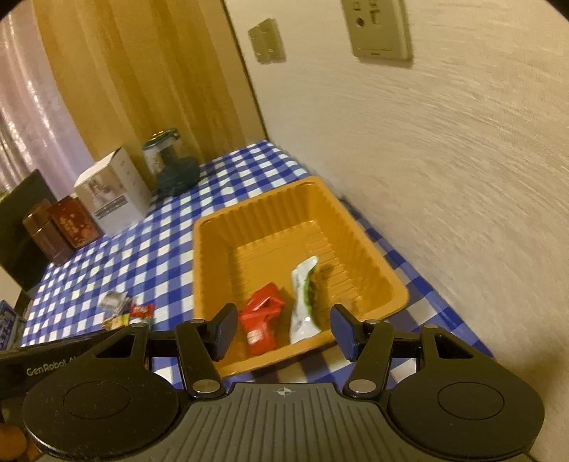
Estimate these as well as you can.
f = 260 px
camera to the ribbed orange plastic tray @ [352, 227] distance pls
~12.5 in
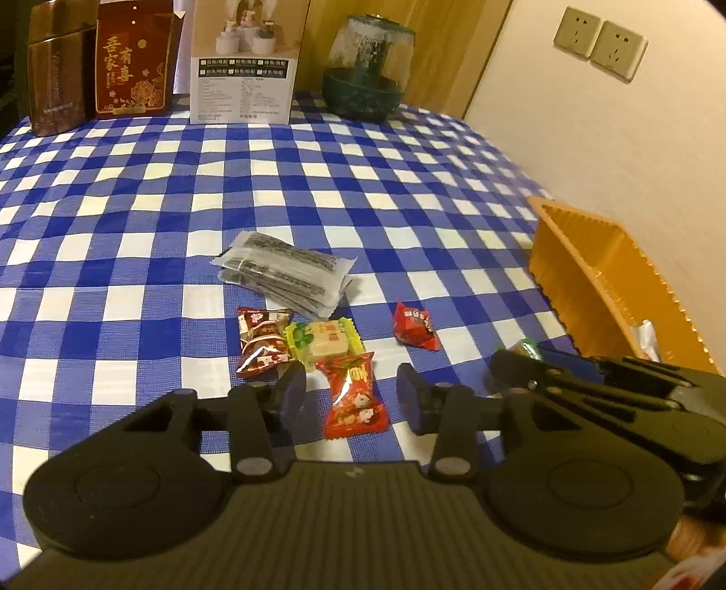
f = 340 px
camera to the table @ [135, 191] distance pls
~10.1 in
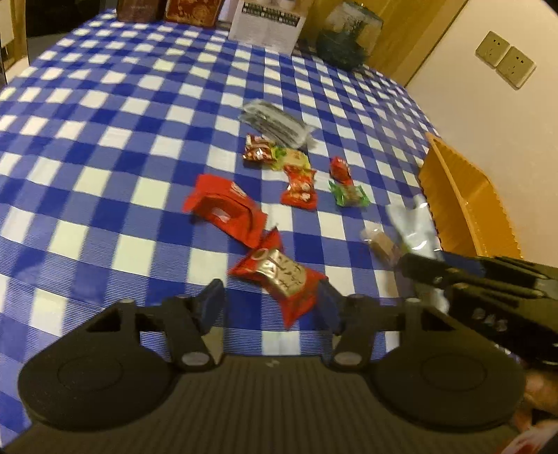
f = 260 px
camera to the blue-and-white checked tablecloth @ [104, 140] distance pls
~8.2 in
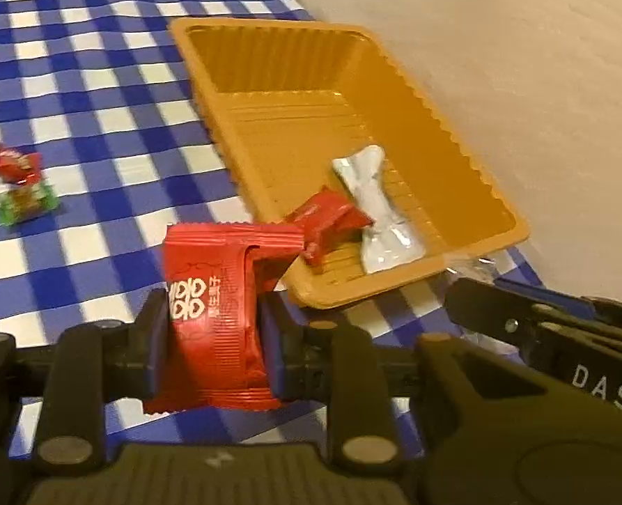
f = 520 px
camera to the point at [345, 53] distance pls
~19.6 in
